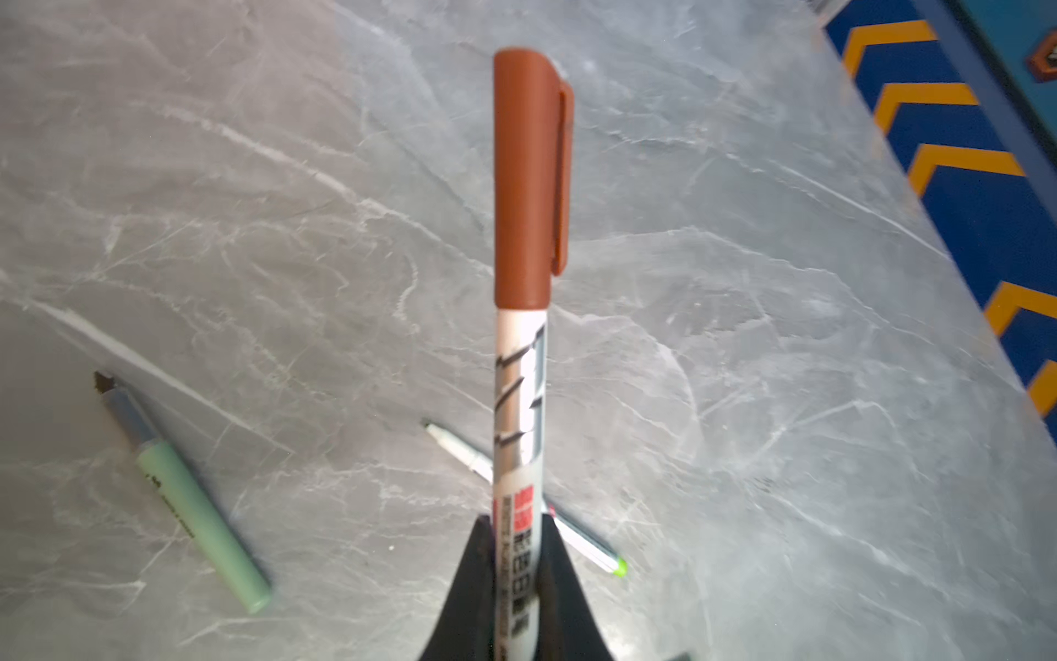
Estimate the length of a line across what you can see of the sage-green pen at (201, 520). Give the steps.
Actual span ~ 12.3 cm
Edges: (95, 372), (263, 606)
Span in pixels = sqrt((263 - 95)**2 + (606 - 372)**2) = 288 px
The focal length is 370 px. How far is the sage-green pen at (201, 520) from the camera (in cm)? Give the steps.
Distance = focal length * actual span / span in pixels = 370 * 12.3 / 288 = 15.8 cm
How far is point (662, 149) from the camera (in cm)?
30.8
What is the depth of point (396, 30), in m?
0.268
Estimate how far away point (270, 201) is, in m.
0.211
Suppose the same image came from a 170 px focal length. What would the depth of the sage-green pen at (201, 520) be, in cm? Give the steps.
Distance = focal length * actual span / span in pixels = 170 * 12.3 / 288 = 7.3 cm
